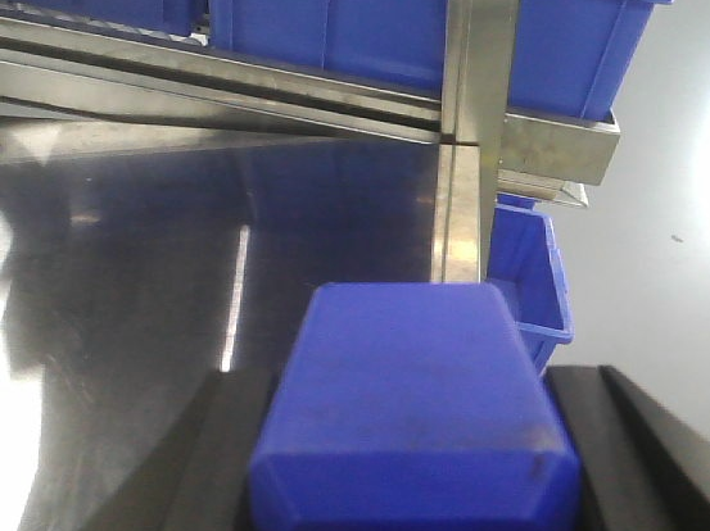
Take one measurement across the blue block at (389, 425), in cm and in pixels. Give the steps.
Actual size ≈ 3.6 cm
Edges: (265, 425), (560, 425)
Size in the image = 560 − 265 = 295 px
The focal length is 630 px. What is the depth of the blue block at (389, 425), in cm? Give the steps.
Distance from the camera = focal length × actual size / size in the image = 630 × 3.6 / 295 = 7.7 cm
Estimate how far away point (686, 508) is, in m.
0.074
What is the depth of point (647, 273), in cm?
166.0
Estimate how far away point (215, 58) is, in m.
0.675
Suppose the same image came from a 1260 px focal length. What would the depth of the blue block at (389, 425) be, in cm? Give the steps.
Distance from the camera = focal length × actual size / size in the image = 1260 × 3.6 / 295 = 15.4 cm
